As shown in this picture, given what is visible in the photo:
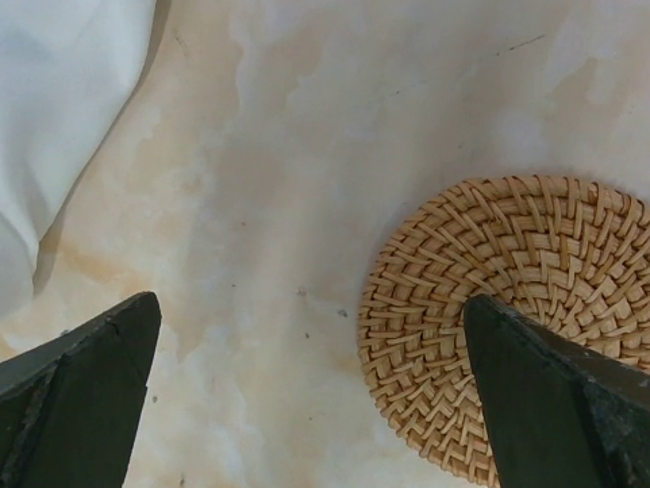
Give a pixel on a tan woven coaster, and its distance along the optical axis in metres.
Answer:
[572,275], 0.145 metres

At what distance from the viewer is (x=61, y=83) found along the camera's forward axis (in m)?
0.15

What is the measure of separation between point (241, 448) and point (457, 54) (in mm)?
144

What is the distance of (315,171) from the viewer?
0.517ft

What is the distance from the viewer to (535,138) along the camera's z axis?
14.4cm

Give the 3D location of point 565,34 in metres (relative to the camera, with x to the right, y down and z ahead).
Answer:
(0.062, -0.054, 0.138)

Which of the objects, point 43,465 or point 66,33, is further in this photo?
point 66,33

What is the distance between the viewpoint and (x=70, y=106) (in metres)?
0.15

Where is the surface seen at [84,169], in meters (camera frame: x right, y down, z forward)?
(-0.080, -0.025, 0.172)

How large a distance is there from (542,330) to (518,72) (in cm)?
7.0

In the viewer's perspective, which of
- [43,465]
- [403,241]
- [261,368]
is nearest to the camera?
[43,465]

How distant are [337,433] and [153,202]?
0.318 ft

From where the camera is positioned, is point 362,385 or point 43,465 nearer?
point 43,465

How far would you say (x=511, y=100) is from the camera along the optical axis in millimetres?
143

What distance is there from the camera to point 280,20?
150 millimetres

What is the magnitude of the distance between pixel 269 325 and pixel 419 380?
0.164 feet

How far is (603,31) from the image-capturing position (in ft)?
0.45

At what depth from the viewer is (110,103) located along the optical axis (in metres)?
0.16
